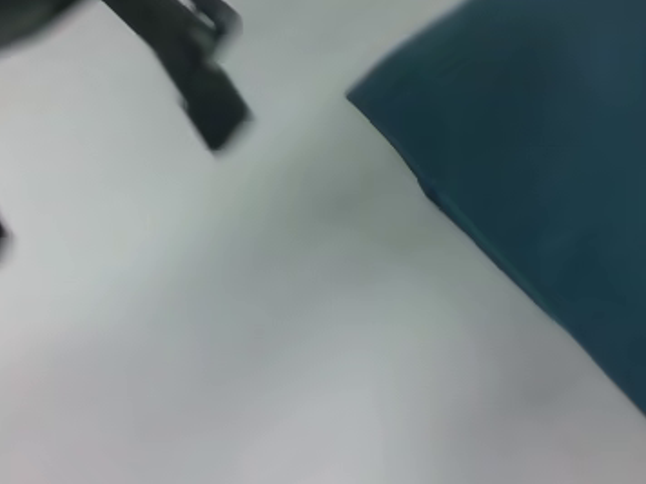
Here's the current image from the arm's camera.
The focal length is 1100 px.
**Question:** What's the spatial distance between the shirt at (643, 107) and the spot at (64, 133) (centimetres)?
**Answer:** 25.0 centimetres.

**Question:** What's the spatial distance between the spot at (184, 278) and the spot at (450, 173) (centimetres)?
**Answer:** 10.4 centimetres.

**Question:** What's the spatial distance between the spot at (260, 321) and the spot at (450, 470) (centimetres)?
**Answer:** 8.9 centimetres.

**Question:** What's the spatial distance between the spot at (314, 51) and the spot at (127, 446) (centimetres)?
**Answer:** 16.9 centimetres.

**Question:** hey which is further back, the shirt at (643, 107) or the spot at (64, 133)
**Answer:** The spot at (64, 133).

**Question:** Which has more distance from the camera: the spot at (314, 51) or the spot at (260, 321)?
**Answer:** The spot at (314, 51).

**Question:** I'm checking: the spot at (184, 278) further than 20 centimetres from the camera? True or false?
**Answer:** True.

